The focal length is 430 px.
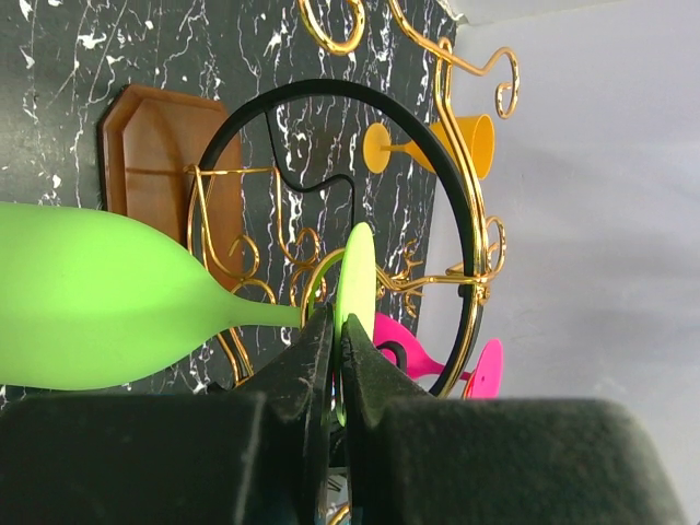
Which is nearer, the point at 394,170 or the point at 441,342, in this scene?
the point at 394,170

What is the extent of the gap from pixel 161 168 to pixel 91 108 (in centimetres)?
6.7

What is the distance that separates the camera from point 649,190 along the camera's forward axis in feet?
2.192

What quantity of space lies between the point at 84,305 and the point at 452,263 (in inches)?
30.53

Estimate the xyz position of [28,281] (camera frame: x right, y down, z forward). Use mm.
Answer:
(-110, 6, 148)

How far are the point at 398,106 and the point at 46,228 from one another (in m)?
0.195

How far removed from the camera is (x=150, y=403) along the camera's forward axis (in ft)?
0.109

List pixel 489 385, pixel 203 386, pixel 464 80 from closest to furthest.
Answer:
pixel 489 385 → pixel 203 386 → pixel 464 80

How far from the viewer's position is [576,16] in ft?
2.435

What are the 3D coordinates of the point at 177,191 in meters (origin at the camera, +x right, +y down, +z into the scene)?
(-0.148, -0.066, 0.385)

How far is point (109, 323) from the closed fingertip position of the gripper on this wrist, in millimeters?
82

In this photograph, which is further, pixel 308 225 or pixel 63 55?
pixel 308 225

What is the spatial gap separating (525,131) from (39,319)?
0.816m

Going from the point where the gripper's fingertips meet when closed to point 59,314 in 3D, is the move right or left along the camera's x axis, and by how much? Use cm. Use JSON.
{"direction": "left", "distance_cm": 9.8}

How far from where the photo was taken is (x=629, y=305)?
0.683 m

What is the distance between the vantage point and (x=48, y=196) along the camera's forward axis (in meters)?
0.316

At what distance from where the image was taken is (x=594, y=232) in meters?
0.712

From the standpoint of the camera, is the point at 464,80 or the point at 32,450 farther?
the point at 464,80

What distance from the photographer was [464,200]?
0.241 metres

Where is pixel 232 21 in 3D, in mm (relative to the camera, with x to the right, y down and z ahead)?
(-109, -242, 421)

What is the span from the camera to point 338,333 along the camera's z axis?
0.429ft

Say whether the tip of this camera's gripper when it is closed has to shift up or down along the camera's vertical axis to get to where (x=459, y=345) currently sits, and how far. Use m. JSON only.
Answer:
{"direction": "down", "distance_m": 0.028}

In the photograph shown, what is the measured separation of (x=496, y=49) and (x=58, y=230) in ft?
2.882

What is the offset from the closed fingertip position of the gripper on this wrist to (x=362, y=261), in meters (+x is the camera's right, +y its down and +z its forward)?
(0.009, -0.020, 0.004)

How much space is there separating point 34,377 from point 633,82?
862mm

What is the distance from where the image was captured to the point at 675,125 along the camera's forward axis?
25.69 inches

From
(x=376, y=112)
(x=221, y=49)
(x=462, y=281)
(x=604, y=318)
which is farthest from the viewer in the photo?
(x=604, y=318)
